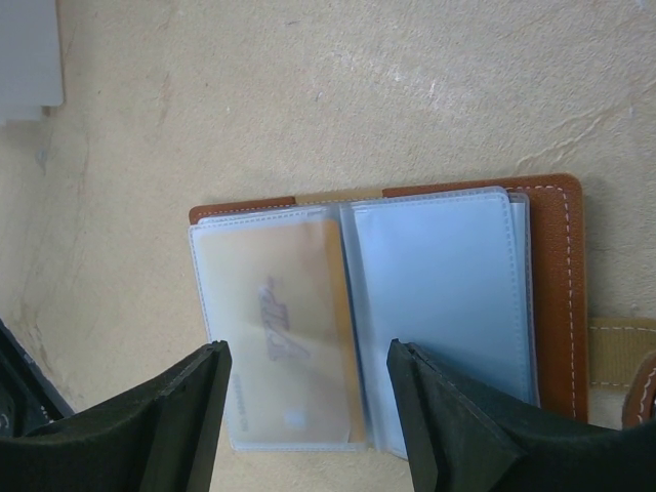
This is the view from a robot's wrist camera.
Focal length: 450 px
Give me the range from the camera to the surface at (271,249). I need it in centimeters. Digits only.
16.2
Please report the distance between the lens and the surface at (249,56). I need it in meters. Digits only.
0.180
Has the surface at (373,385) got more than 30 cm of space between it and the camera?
no
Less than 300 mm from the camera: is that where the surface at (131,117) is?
yes
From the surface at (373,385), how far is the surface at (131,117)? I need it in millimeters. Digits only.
180
